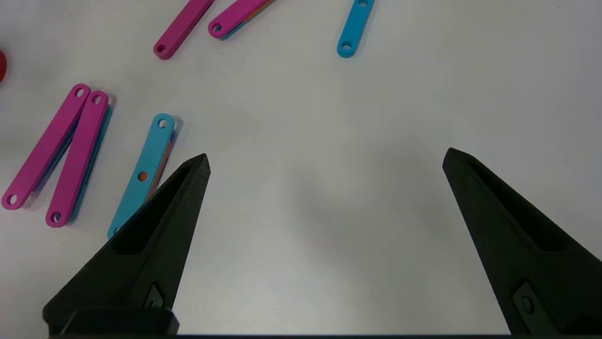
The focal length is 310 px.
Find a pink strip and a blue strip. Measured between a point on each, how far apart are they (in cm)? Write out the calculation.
Pink strip: at (63, 200), depth ≈ 26.4 cm
Blue strip: at (358, 17), depth ≈ 29.0 cm
Difference across the image ≈ 31.2 cm
Depth difference = 29.0 - 26.4 = 2.6 cm
Total distance = √(difference across the image² + depth difference²) = √(31.2² + 2.6²) = 31.3 cm
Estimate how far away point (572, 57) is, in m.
0.271
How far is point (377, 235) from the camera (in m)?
0.245
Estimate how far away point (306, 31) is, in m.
0.299
